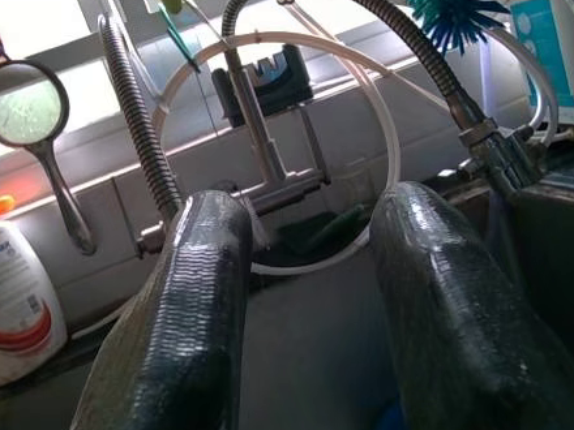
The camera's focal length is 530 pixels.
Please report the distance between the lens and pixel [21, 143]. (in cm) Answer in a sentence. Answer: The camera sees pixel [21, 143] at a depth of 46.6 cm.
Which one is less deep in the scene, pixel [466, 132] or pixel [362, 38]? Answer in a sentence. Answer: Between pixel [466, 132] and pixel [362, 38], the lens is nearest to pixel [466, 132].
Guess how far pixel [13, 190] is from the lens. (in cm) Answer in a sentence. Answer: Pixel [13, 190] sits 51.9 cm from the camera.
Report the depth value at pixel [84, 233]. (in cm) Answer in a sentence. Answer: The scene depth at pixel [84, 233] is 48.8 cm.
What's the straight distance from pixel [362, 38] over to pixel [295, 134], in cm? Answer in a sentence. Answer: The actual distance between pixel [362, 38] and pixel [295, 134] is close to 18.2 cm.
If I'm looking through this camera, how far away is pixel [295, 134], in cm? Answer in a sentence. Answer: Measured from the camera, pixel [295, 134] is 49.5 cm away.
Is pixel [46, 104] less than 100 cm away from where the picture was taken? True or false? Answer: True
